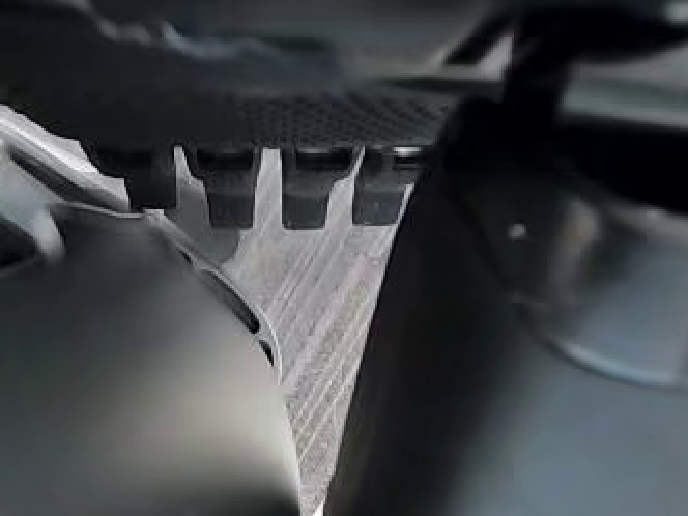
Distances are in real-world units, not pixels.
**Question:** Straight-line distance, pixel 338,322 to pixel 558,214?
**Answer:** about 24.4 inches

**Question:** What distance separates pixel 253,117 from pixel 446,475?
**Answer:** about 1.7 inches

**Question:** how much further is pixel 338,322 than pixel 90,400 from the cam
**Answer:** about 22.8 inches

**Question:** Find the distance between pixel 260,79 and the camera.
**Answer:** about 2.4 inches

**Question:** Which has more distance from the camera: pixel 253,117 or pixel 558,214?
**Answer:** pixel 253,117

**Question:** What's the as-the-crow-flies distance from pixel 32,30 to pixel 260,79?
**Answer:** about 0.8 inches

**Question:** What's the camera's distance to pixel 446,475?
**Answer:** about 2.2 inches

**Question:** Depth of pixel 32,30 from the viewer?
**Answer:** about 2.1 inches

